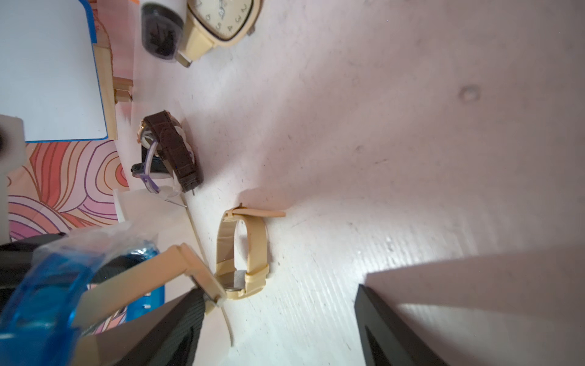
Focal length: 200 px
the cream-strap watch near x=240, y=286 depth estimate (centimetres) ... 14
the cream-strap watch near x=240, y=286 left/right of gripper ... left
